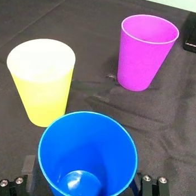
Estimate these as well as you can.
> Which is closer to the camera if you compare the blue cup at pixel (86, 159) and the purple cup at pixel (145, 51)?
blue cup
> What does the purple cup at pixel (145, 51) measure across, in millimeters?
57
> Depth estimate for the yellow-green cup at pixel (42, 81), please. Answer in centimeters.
18.5
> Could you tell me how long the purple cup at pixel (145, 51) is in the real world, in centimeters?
9.4
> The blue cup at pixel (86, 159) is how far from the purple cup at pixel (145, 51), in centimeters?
13.1
